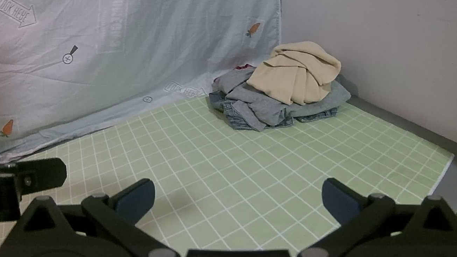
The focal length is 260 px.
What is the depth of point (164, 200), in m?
0.434
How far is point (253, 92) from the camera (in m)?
0.651
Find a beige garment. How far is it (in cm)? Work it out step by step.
Location: (296, 76)
Edge pixels: (269, 57), (330, 91)
Apparent size = sqrt((330 - 269)^2 + (91 - 57)^2) = 70 px
Real size: about 18.1 cm
Depth = focal length * real size / apparent size = 260 * 18.1 / 70 = 67.2 cm
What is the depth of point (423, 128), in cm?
54.4
